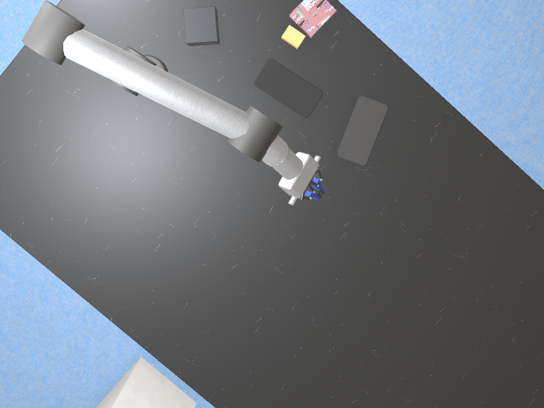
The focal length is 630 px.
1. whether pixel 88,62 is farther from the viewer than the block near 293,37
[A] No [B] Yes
[A]
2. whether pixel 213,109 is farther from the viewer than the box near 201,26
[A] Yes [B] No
[B]
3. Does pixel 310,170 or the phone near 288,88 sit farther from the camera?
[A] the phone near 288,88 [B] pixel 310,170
[A]
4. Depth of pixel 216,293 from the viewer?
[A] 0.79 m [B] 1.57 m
[B]
